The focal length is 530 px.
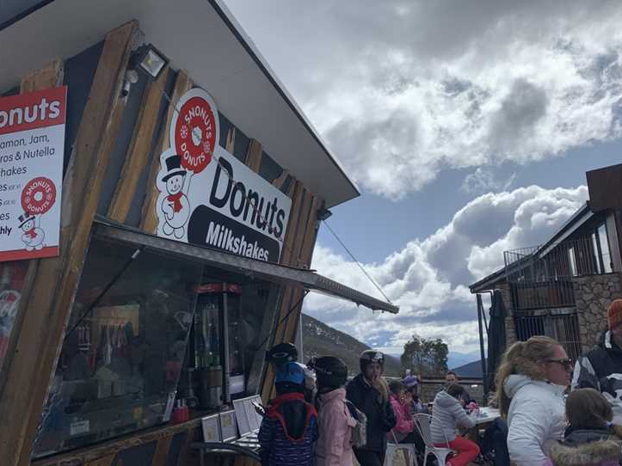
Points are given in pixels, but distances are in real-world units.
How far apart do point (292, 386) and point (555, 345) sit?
2064 millimetres

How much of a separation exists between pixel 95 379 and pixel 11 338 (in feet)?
3.51

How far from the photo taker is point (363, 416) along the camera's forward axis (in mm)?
4730

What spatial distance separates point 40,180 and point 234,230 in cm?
274

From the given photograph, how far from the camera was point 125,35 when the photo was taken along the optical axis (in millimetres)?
4351

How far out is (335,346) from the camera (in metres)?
29.7

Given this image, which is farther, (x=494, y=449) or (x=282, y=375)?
(x=494, y=449)

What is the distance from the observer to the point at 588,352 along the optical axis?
3954 millimetres

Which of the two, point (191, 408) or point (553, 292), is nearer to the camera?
point (191, 408)

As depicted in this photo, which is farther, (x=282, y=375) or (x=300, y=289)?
(x=300, y=289)

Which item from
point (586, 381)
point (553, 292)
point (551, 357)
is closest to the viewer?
point (551, 357)

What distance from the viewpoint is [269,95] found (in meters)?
6.25

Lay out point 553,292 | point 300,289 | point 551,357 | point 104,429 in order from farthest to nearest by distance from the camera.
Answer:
1. point 553,292
2. point 300,289
3. point 104,429
4. point 551,357

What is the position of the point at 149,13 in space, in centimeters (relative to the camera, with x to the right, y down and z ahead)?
(-135, -184, 438)

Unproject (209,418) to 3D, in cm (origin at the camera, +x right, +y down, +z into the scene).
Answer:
(-114, 207, 587)

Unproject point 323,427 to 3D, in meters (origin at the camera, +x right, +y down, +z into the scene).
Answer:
(0.11, 1.66, 4.52)

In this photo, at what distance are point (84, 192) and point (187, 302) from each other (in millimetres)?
2213

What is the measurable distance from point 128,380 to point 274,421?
5.66 ft

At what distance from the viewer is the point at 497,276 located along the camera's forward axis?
20.7m

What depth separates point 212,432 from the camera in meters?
5.84

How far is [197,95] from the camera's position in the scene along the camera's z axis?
554 cm

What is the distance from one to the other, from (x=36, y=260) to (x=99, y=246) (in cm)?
59

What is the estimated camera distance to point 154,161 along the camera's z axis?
4.87m
